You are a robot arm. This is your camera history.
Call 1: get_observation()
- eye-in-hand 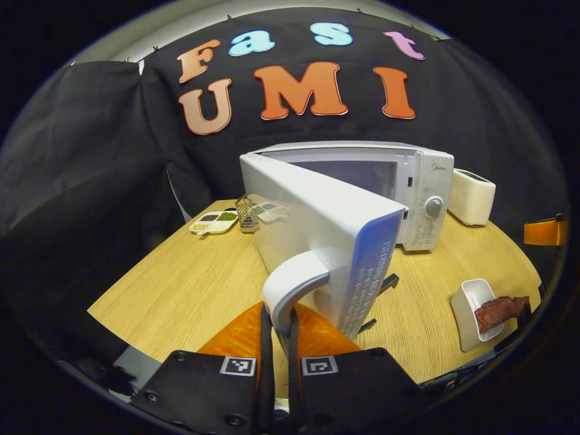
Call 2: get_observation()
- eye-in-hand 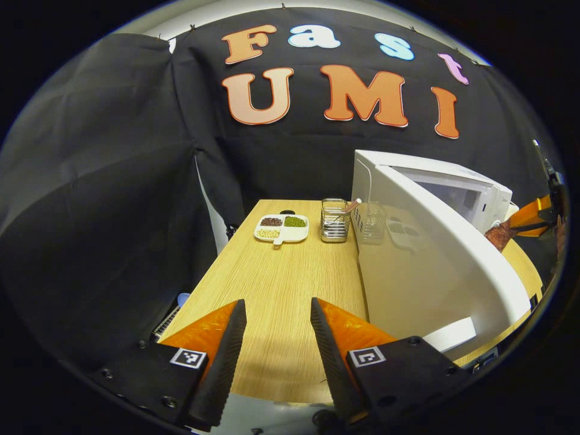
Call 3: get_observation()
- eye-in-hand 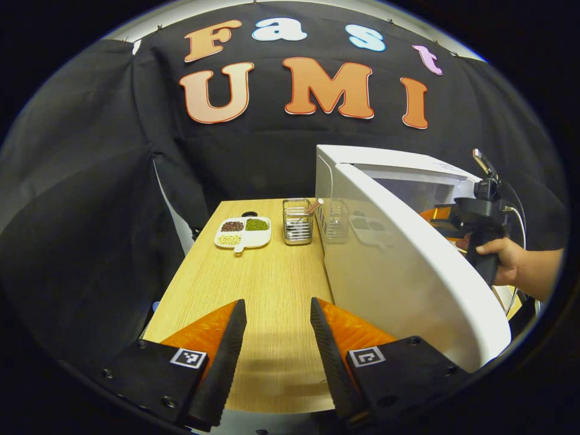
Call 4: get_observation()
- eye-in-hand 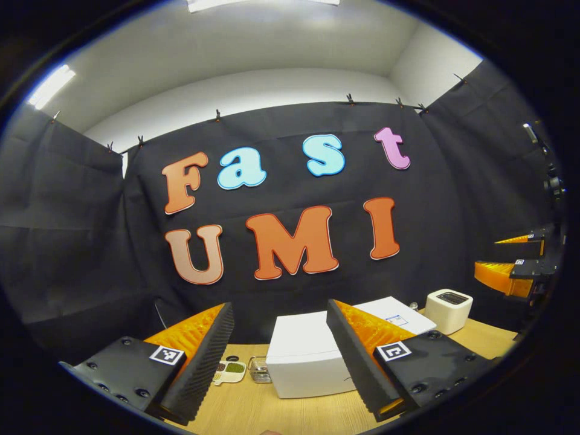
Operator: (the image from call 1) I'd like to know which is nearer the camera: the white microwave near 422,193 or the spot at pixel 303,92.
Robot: The white microwave near 422,193
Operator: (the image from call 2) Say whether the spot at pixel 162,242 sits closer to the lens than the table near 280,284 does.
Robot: Nope
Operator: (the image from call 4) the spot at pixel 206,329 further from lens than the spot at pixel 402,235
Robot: Nope
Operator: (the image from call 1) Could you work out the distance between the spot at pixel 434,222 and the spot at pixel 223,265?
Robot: 19.0 inches
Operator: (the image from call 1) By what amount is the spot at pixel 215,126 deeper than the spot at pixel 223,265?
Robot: 14.0 inches
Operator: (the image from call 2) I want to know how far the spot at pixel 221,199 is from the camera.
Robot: 37.8 inches
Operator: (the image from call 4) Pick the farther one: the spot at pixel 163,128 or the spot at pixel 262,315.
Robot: The spot at pixel 163,128
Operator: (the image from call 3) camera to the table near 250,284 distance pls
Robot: 14.7 inches
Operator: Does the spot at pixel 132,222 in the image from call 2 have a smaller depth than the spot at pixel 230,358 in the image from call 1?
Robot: Nope
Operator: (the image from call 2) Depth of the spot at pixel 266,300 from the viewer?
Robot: 13.1 inches
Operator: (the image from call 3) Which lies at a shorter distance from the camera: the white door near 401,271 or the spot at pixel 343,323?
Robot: The spot at pixel 343,323
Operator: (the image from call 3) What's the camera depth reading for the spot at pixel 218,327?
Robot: 3.6 inches
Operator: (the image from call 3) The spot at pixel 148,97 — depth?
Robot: 19.9 inches
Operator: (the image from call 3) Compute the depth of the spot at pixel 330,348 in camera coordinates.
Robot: 2.9 inches
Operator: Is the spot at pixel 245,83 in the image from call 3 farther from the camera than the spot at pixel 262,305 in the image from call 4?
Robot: Nope
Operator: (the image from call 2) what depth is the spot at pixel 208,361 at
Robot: 2.3 inches
